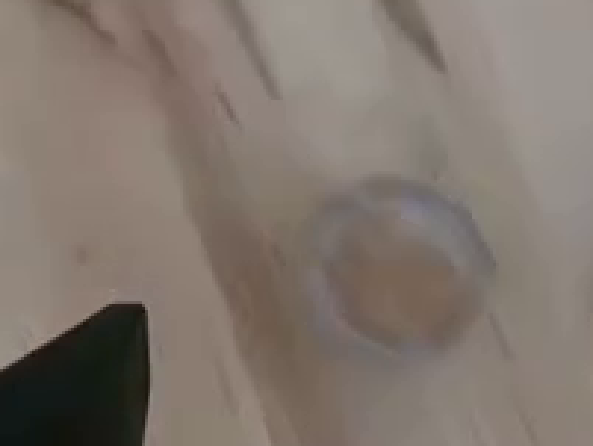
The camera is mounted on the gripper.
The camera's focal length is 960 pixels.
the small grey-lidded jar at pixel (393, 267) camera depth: 26 centimeters
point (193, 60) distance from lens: 26 centimeters
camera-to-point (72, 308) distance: 26 centimeters
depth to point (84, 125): 26 centimeters
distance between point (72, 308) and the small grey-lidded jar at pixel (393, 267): 9 centimeters
